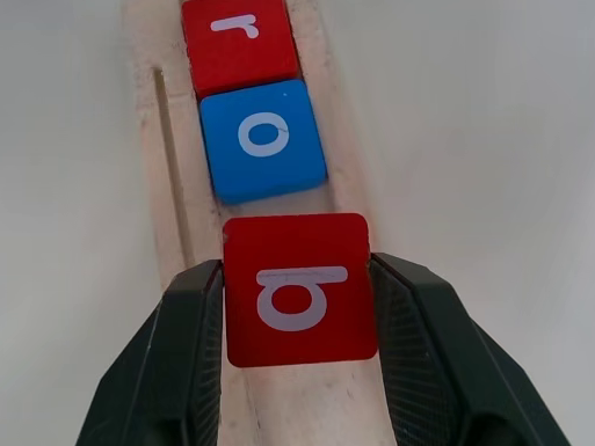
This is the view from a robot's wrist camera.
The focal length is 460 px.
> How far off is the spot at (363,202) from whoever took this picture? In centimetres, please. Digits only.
13.4
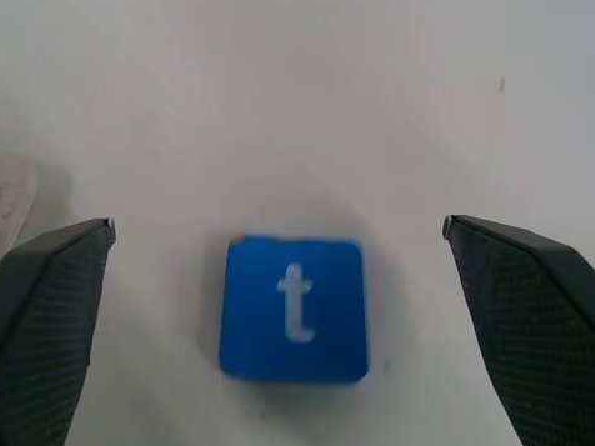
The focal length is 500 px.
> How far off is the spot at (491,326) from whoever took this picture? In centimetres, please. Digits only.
9.0
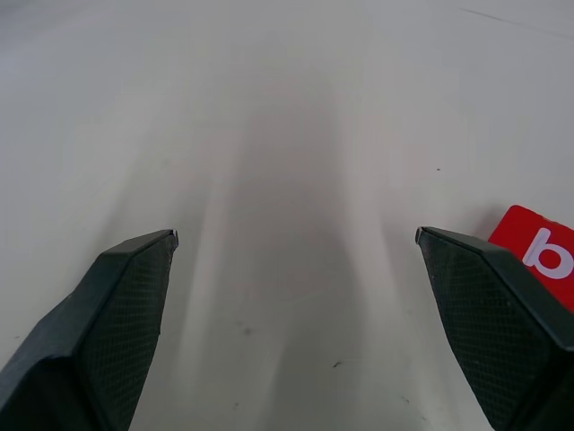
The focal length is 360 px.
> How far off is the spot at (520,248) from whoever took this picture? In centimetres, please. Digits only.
11.4
